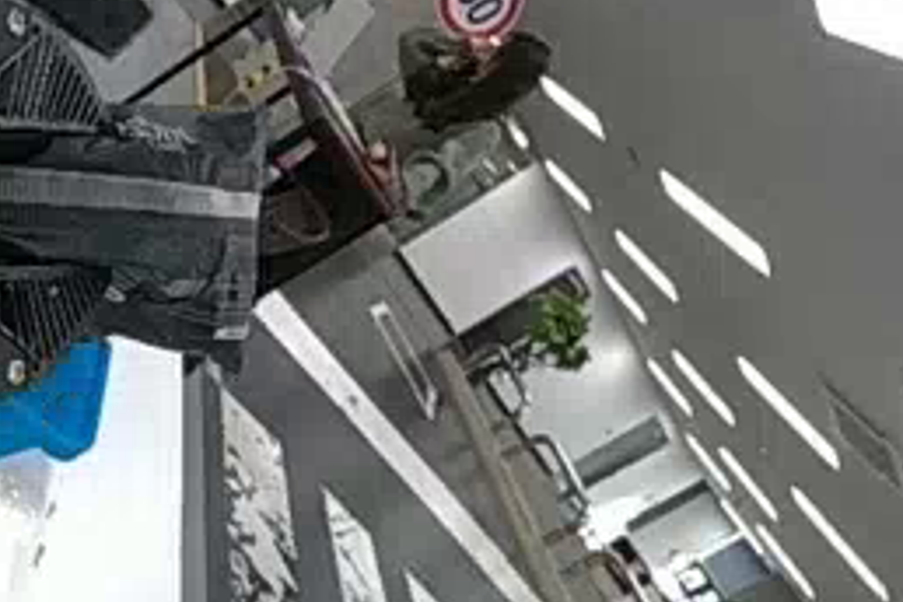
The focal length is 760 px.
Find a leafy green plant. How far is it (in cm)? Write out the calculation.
Location: (561, 309)
Edge pixels: (560, 292), (560, 365)
Size in the image = 365 - 292 = 73 px
Physical size ~ 72.0 cm
Distance = focal length * physical size / size in the image = 760 * 72.0 / 73 = 749.6 cm
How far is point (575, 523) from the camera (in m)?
6.987
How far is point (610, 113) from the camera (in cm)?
549.6
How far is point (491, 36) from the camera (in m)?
3.686
